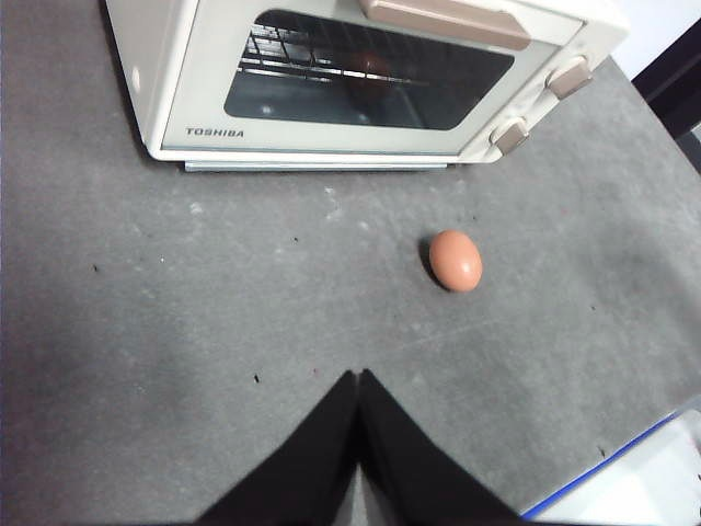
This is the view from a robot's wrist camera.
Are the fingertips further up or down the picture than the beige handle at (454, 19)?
In the picture, the fingertips appear further down.

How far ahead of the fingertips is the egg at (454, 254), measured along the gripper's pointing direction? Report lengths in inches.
The egg at (454, 254): 12 inches.

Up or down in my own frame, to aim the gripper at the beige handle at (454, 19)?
The gripper should go up.

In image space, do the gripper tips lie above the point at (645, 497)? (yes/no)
Yes.

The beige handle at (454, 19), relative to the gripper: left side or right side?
The beige handle at (454, 19)? right.

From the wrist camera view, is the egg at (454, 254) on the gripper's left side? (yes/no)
no

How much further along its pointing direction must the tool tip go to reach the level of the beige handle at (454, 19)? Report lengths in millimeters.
220 millimeters.

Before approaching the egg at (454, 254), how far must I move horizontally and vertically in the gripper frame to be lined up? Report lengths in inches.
It's 3 inches right and 3 inches down.

